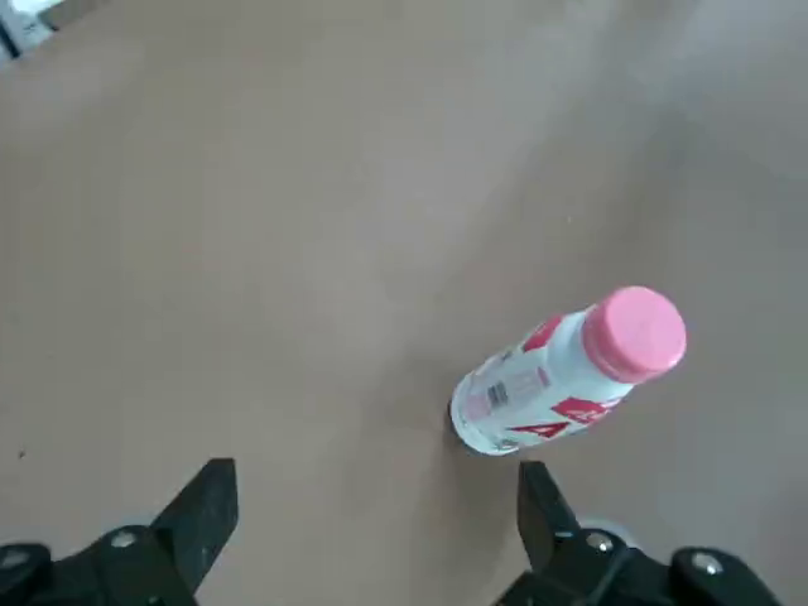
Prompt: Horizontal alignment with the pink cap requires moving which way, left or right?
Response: Right.

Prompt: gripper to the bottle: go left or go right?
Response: Right.

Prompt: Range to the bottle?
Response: 24.6 centimeters.

